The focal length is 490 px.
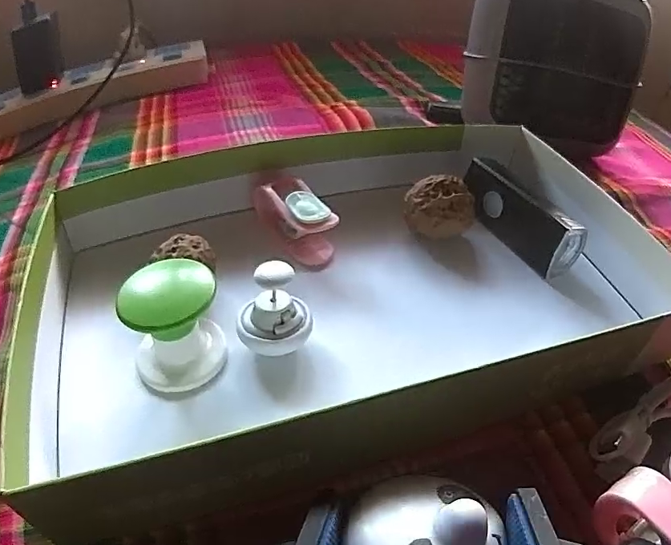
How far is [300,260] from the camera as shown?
20.7 centimetres

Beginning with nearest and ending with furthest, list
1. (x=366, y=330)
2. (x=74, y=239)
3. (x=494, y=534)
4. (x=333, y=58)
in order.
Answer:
(x=494, y=534), (x=366, y=330), (x=74, y=239), (x=333, y=58)

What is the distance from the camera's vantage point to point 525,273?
0.208m

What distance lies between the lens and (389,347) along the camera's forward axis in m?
0.173

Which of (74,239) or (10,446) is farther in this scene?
(74,239)

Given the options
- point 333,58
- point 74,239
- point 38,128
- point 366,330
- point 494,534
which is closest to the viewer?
point 494,534

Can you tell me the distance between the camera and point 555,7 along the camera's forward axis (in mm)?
247

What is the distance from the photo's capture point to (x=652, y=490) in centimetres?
10.5

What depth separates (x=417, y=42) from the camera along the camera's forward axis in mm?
547

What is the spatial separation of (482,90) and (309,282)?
0.180 meters

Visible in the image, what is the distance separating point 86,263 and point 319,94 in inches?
9.23

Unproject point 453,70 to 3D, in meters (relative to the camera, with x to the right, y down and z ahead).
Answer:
(0.108, -0.209, 0.462)

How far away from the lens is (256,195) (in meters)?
0.221

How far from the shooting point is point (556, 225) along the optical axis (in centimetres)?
19.2

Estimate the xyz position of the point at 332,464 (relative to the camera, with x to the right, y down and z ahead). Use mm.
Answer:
(-2, 51, 126)

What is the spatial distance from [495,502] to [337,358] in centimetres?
7.2

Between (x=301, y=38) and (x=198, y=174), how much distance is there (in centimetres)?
38.6

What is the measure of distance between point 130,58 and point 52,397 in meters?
0.353

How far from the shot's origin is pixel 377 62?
462 mm

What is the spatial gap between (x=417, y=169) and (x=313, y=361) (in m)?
0.129

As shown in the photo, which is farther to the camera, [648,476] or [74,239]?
[74,239]

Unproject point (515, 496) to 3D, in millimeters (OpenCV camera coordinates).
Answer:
(41, 51, 100)

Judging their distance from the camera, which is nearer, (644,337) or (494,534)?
(494,534)
